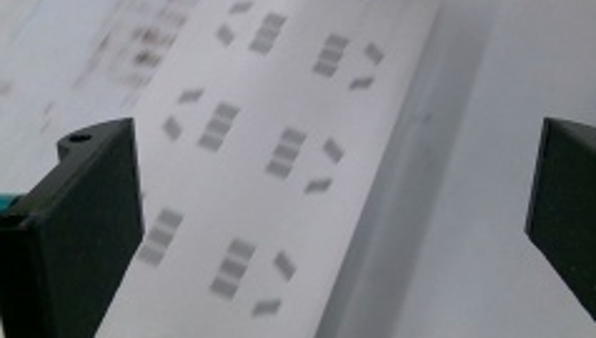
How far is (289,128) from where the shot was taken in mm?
186

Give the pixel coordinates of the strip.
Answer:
(284, 156)

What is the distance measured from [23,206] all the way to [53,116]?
0.530ft

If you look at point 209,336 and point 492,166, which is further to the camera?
point 492,166

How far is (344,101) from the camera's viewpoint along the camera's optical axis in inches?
7.51

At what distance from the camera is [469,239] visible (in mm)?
202

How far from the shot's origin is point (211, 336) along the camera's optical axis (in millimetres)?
160

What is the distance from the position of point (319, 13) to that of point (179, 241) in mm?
99

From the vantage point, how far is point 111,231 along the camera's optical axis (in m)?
0.092

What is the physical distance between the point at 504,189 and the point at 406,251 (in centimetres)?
4.6

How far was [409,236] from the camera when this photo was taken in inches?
7.95

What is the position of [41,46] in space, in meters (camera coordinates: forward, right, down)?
(0.231, -0.112, -0.053)

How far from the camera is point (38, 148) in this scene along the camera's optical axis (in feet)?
0.698

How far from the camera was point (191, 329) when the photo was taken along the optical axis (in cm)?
16.1

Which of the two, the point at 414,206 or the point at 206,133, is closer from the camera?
the point at 206,133

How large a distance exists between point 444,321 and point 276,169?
7.9 centimetres

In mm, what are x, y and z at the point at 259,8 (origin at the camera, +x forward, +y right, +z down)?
(205, -15, -61)
